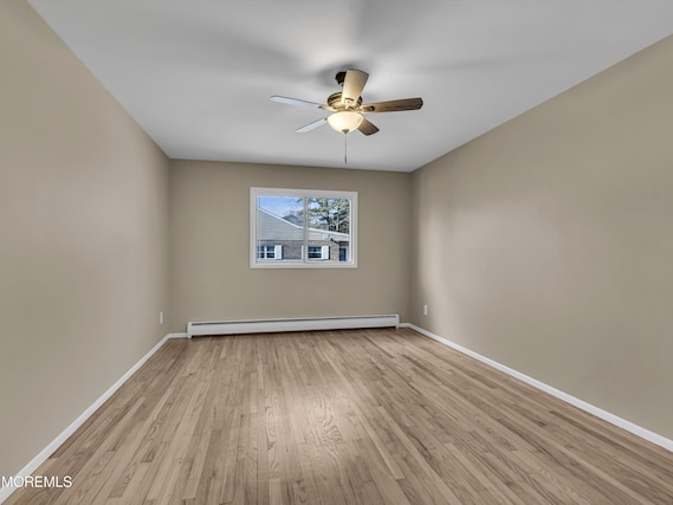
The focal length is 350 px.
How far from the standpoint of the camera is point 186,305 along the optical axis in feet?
15.8

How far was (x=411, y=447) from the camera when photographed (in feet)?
6.83

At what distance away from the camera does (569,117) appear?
279cm

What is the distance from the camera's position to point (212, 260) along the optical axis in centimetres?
490

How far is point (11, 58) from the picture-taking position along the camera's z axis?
1.68 metres

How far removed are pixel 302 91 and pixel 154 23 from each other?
1158mm

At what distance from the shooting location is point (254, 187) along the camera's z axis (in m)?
5.04

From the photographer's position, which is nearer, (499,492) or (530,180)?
(499,492)

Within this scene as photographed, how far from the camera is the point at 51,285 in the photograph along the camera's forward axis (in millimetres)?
2002

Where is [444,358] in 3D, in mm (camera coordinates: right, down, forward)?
(1192, 1180, 3890)

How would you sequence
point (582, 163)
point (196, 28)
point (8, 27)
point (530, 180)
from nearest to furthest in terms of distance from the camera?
1. point (8, 27)
2. point (196, 28)
3. point (582, 163)
4. point (530, 180)

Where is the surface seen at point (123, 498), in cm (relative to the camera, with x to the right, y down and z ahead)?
(-99, 115, 162)

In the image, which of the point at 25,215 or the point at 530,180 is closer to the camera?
the point at 25,215

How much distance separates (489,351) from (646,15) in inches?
116

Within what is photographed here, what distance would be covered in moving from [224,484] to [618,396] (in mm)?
2565

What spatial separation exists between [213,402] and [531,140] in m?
3.51

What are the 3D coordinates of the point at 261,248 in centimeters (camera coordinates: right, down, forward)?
(-110, -5, 515)

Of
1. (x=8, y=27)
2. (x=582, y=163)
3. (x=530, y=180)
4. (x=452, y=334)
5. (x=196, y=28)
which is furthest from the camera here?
(x=452, y=334)

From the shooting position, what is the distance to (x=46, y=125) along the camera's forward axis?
1.95m

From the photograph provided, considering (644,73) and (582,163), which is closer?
(644,73)

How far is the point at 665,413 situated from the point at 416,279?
336 cm

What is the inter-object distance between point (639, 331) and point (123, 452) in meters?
3.26

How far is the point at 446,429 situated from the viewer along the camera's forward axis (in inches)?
90.6
